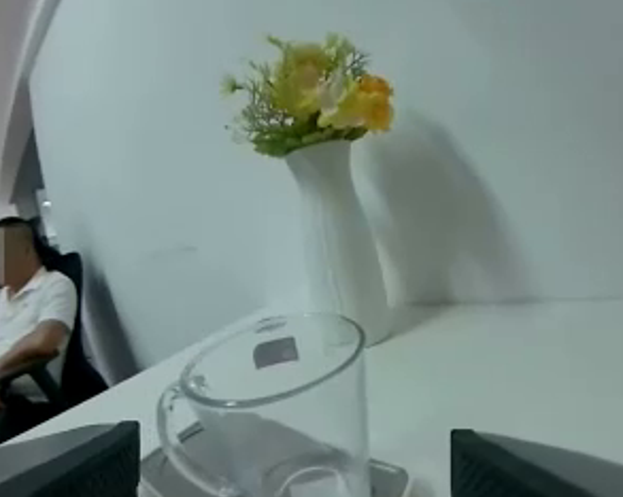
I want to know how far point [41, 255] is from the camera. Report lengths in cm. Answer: About 98.1 centimetres
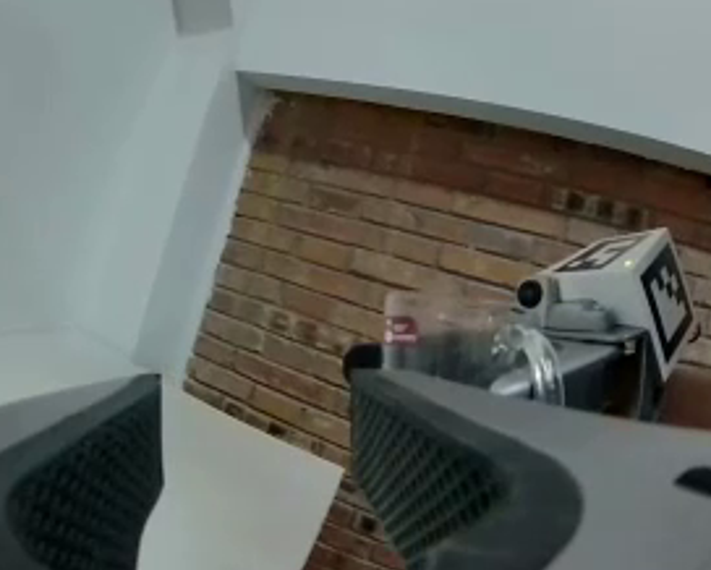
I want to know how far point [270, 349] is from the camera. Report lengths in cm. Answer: About 87.6 centimetres
